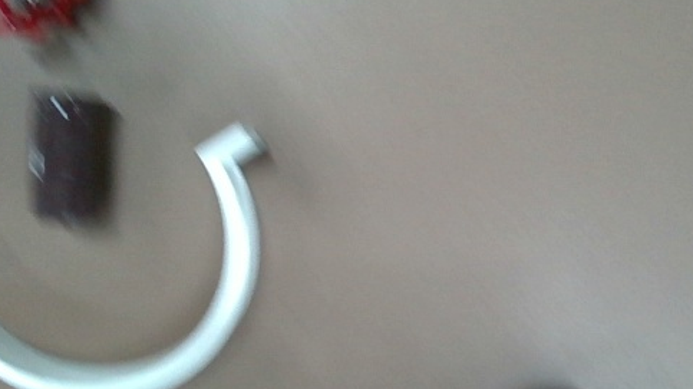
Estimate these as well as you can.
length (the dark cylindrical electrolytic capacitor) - 0.06 m
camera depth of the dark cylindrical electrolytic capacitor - 0.26 m
